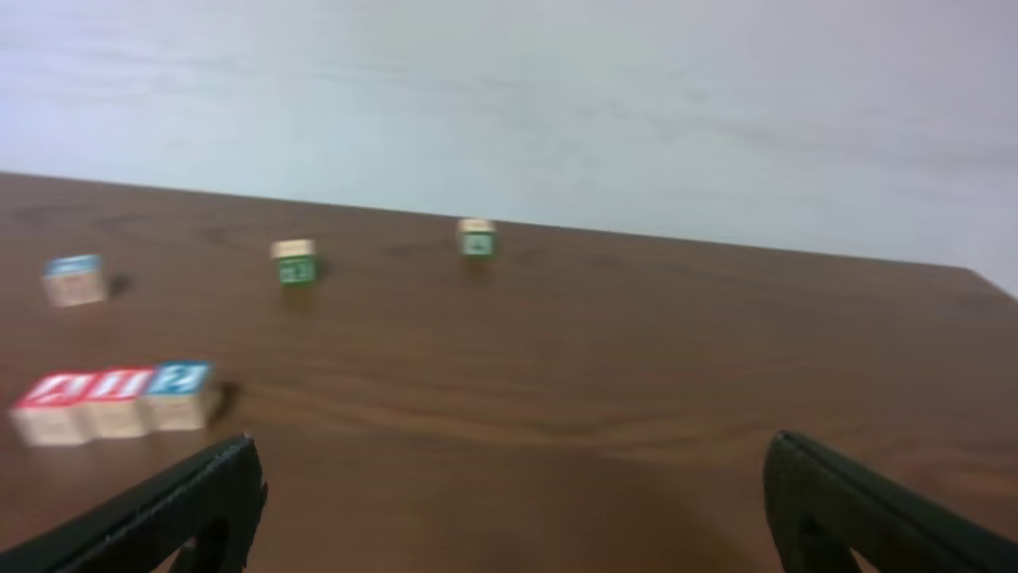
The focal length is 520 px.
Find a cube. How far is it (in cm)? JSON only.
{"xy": [291, 252], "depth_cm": 45.5}
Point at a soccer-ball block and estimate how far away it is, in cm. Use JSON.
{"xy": [182, 398], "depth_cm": 30.3}
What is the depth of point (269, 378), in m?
0.362
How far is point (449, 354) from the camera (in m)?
0.405
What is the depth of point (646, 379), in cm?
40.0
